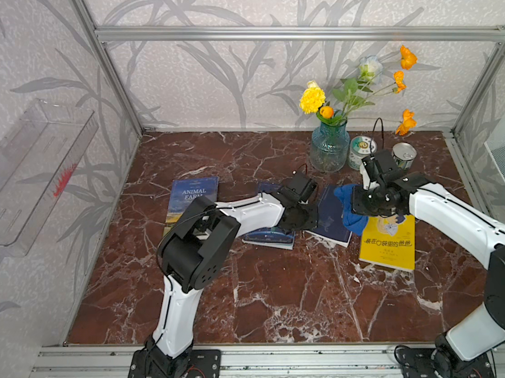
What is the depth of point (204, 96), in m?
1.164
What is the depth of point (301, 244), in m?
0.953
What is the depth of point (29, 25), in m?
0.745
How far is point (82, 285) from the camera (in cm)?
92.3
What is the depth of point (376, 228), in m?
0.960
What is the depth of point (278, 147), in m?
1.189
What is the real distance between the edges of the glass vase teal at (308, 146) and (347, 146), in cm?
12.1
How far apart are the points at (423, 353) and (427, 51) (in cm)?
83.8
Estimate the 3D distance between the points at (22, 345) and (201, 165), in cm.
63.3
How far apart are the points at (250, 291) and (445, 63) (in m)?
0.915
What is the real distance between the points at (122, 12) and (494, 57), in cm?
110.3
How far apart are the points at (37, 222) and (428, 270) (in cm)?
91.6
